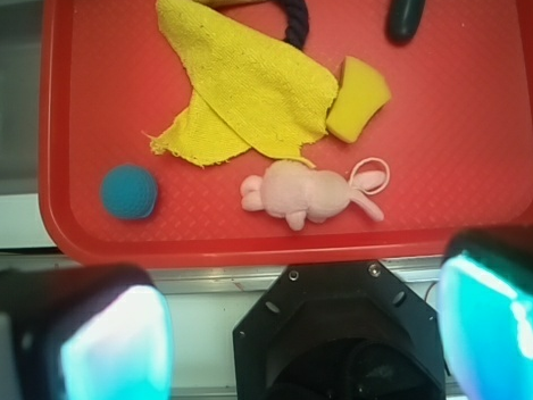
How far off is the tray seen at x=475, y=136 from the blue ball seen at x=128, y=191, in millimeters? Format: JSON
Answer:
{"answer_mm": 263}
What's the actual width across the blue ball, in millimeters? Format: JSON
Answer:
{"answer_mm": 39}
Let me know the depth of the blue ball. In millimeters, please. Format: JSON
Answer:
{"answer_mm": 261}
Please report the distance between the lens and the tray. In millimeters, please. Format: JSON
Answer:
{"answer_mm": 292}
